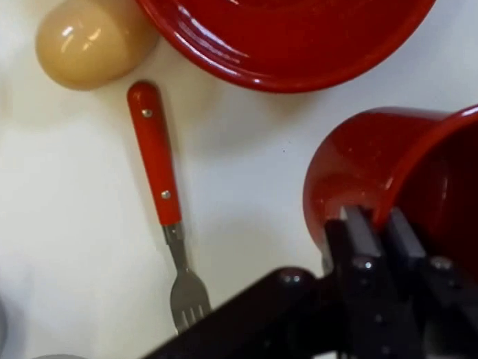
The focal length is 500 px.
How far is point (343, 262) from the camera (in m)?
0.132
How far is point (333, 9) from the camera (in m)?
0.288
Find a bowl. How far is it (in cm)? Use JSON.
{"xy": [284, 11], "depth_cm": 29.1}
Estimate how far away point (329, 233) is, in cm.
15.7
